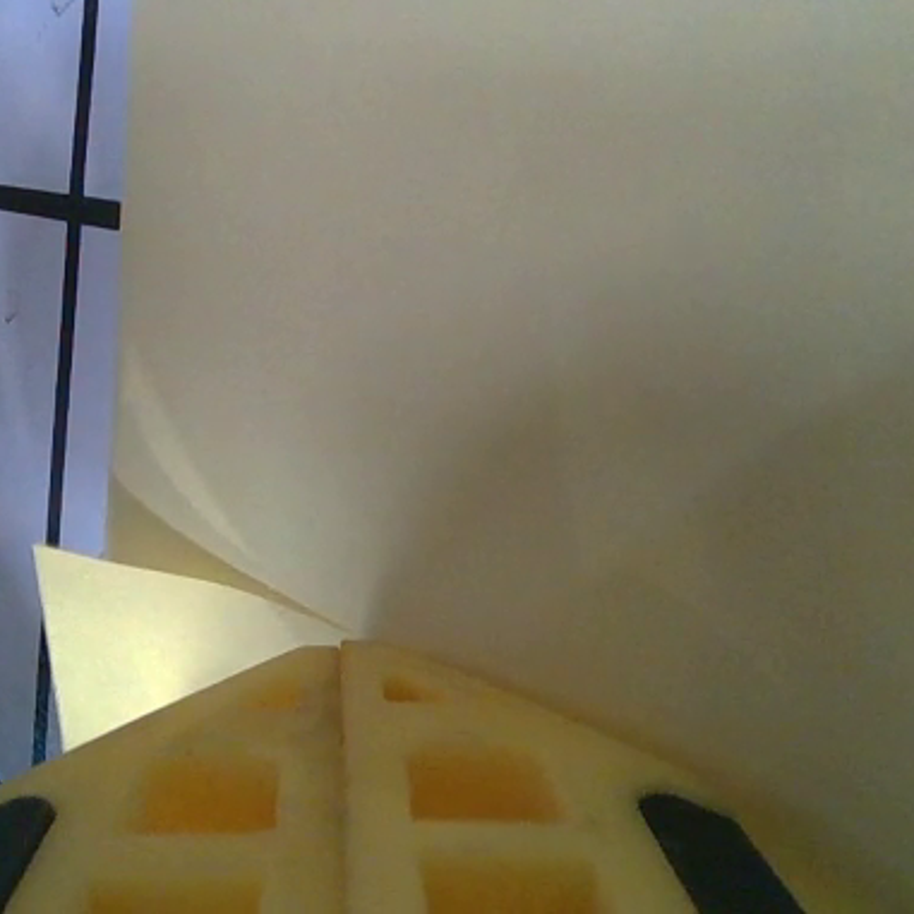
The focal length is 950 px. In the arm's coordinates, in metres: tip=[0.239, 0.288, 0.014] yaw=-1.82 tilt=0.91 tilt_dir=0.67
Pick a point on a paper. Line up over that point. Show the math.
Paper: at (603, 157)
Going straight down, the gripper lands at: (380, 684)
Error right in the image ≈ 0.028 m
Error up in the image ≈ 0.049 m
Image right, in the arm's axes = (cos(yaw), sin(yaw)) = (cos(-1.82), sin(-1.82)) = (-0.247, -0.969)
Image up, in the arm's axes = (-sin(yaw), cos(yaw)) = (0.969, -0.247)
Move = error right · image right + error up · image up = 0.028 · (-0.247, -0.969) + 0.049 · (0.969, -0.247) = (0.041, -0.039) m
Target = tip + move = (0.239, 0.288) + (0.041, -0.039) = (0.280, 0.249) m
Length of the move = √(0.041² + (-0.039)²) = 0.057 m
Lined up to begin with (within 0.02 m)? 0.057 ≥ 0.02, so no
